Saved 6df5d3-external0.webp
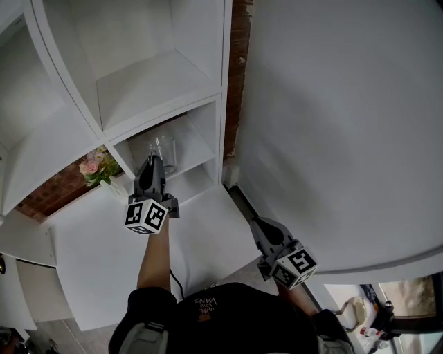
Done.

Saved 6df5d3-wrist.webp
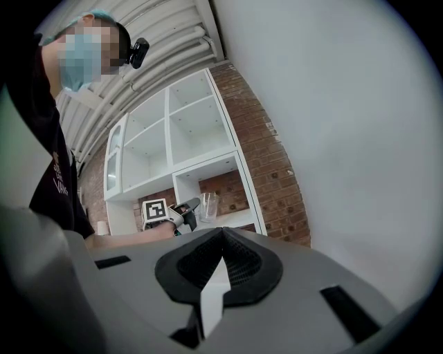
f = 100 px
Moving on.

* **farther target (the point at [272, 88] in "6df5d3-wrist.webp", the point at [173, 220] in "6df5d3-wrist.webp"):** the point at [272, 88] in "6df5d3-wrist.webp"
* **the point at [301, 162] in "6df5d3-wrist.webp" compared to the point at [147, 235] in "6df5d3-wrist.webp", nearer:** the point at [147, 235] in "6df5d3-wrist.webp"
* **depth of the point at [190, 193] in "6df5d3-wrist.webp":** 50.3 cm
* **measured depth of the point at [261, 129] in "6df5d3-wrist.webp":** 69.1 cm
